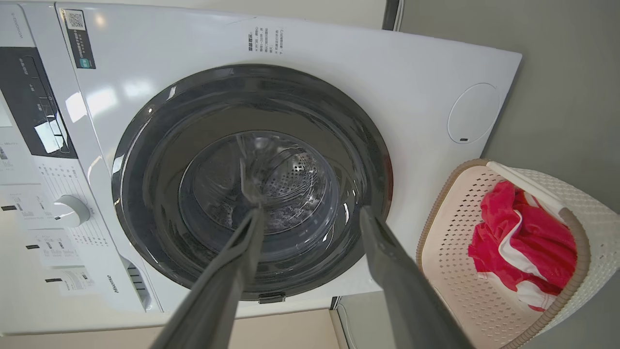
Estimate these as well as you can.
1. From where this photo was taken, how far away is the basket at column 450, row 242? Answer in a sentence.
From the lens, the basket at column 450, row 242 is about 480 millimetres away.
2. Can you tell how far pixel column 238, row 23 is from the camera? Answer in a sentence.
The photo places pixel column 238, row 23 at a depth of 301 millimetres.
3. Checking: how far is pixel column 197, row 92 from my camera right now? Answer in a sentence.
In camera coordinates, pixel column 197, row 92 has a depth of 313 millimetres.
